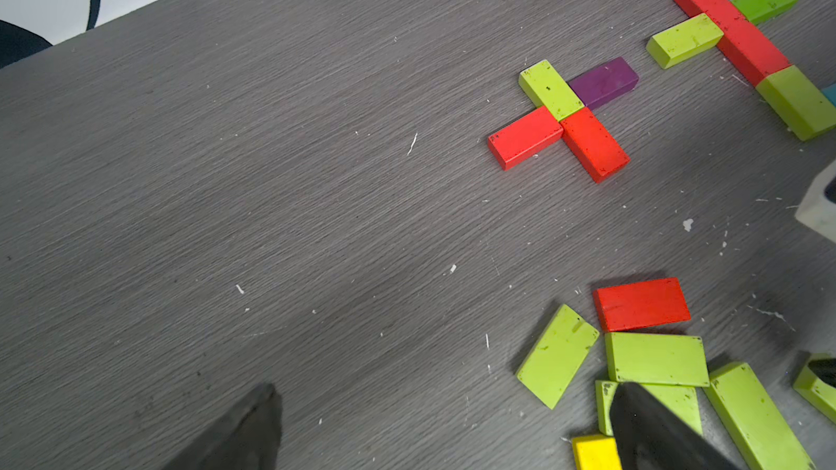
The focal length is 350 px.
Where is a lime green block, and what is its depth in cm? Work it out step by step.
Pixel: (775, 456)
Edge pixels: (734, 441), (779, 411)
Span in the image = √((779 − 734)² + (441 − 411)²) = 54 px
Real span ≈ 3.3 cm
Depth = focal length × real span / span in the image = 350 × 3.3 / 54 = 21.4 cm
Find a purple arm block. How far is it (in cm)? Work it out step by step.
Pixel: (611, 80)
Edge pixels: (578, 97), (632, 68)
Span in the image = √((632 − 578)² + (97 − 68)²) = 61 px
Real span ≈ 5.8 cm
Depth = focal length × real span / span in the image = 350 × 5.8 / 61 = 33.3 cm
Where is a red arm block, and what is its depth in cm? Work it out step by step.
Pixel: (534, 132)
Edge pixels: (494, 155), (555, 119)
Span in the image = √((555 − 494)² + (155 − 119)²) = 71 px
Real span ≈ 6.2 cm
Depth = focal length × real span / span in the image = 350 × 6.2 / 71 = 30.6 cm
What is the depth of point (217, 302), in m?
0.289
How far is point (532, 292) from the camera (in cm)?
27.2
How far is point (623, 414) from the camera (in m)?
0.095
